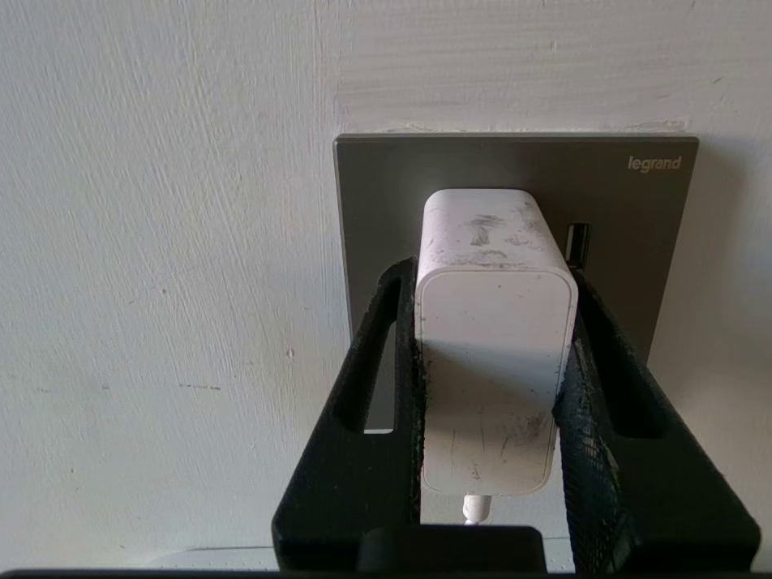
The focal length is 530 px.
how wide the white adapter is (centimeters)? Leave out the unit. 2.8
How long does the white adapter measure from end to end (centimeters)? Leave out the unit. 7.0
What's the range from the camera to the dark grey wall socket (centimeters)? Leave out the unit. 12.9
